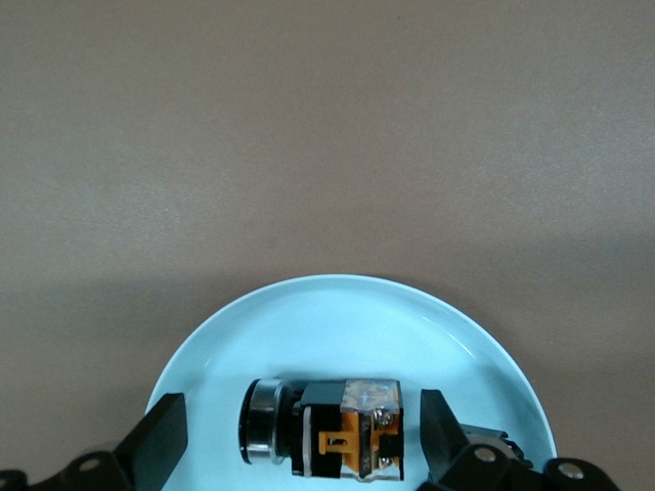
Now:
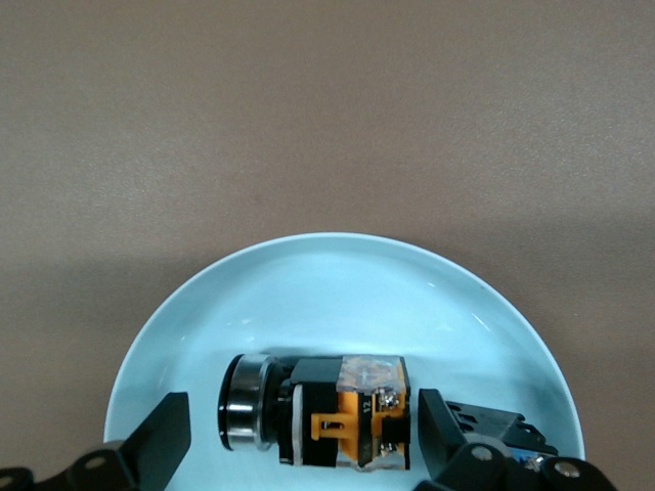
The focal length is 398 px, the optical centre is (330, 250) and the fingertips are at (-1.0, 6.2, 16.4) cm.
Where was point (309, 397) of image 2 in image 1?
[317, 417]
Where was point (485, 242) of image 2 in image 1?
[470, 280]
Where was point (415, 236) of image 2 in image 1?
[408, 275]
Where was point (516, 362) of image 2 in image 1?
[498, 385]
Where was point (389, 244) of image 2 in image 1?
[387, 285]
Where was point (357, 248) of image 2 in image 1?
[359, 286]
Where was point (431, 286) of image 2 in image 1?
[423, 319]
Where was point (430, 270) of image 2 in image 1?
[422, 305]
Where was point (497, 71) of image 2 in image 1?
[477, 132]
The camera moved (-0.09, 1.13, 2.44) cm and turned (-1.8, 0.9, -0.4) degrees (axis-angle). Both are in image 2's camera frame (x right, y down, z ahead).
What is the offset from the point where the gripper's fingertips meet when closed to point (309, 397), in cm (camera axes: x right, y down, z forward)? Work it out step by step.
Match in image 1: (317, 417)
Lens distortion: small
Without the rotation = (317, 417) rotated by (1.8, -0.9, 0.4) degrees = (310, 402)
Disparity in y = 402 − 397 = 5 px, too small to triangulate
Estimated depth ≈ 13.5 cm
Right of the camera = (x − centre x) × depth / focal length = (309 − 330) × 13.5 / 398 = -0.7 cm
Down from the camera = (y − centre y) × depth / focal length = (397 − 250) × 13.5 / 398 = 5.0 cm
Offset = (right, down, depth) − fingertips = (-0.7, 5.0, 13.5) − (-1.0, 6.2, 16.4) = (0.3, -1.2, -2.9) cm
Is that point where the fingertips would close? maybe
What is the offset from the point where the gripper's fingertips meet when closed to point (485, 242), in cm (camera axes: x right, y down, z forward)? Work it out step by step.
Match in image 1: (470, 280)
Lens distortion: small
Without the rotation = (470, 280) rotated by (1.8, -0.9, 0.4) degrees = (463, 268)
Disparity in y = 268 − 242 = 26 px
Pixels from centre = 268 − 250 = 18 px
Depth = (focal length × move down − pixels from centre × move ahead) / disparity = (398 × 1.13 − 18 × 2.44) / 26 = (449.74 − 43.92) / 26 = 405.82 / 26 = 15.6 cm
Right of the camera = (x − centre x) × depth / focal length = (485 − 330) × 15.6 / 398 = 6.1 cm
Down from the camera = (y − centre y) × depth / focal length = (242 − 250) × 15.6 / 398 = -0.3 cm
Offset = (right, down, depth) − fingertips = (6.1, -0.3, 15.6) − (-1.0, 6.2, 16.4) = (7.1, -6.5, -0.8) cm
Is that point where the fingertips would close? no
